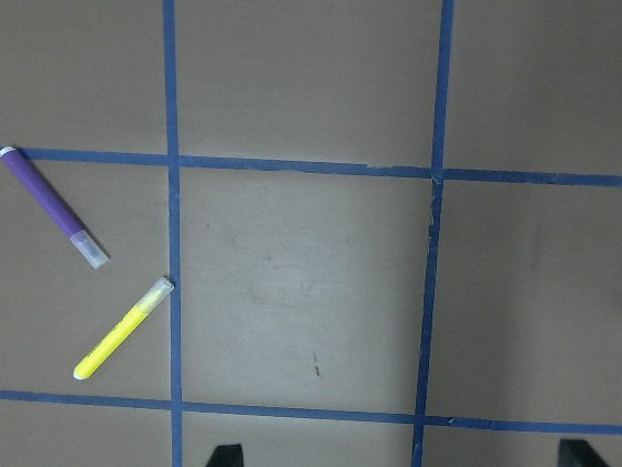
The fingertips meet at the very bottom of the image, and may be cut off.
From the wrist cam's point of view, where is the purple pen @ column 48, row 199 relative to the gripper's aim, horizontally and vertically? Jog 298 millimetres left and 85 millimetres up.
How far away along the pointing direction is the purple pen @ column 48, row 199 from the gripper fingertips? About 318 millimetres, forward only.
